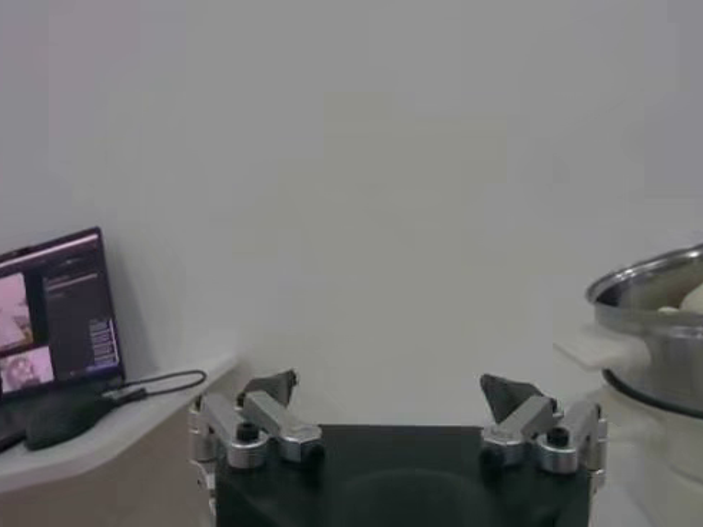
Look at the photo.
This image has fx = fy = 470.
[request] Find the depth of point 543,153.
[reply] 66.5 cm
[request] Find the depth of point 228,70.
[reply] 73.2 cm
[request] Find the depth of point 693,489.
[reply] 31.4 cm
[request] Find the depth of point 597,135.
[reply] 65.0 cm
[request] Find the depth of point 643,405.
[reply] 32.6 cm
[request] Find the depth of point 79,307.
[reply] 75.1 cm
